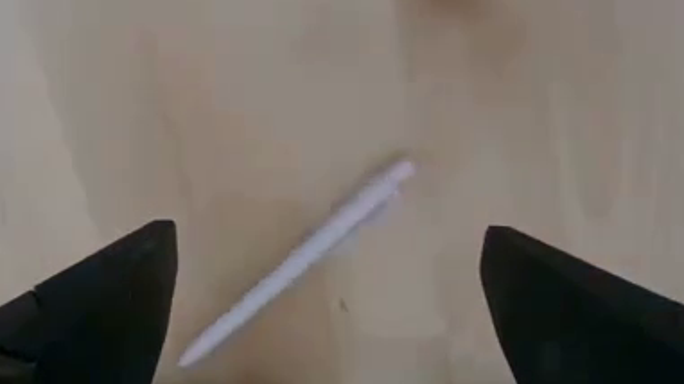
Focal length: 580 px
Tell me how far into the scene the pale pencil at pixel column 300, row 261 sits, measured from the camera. 237 mm
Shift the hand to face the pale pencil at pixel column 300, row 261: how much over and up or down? left 1 mm and down 67 mm
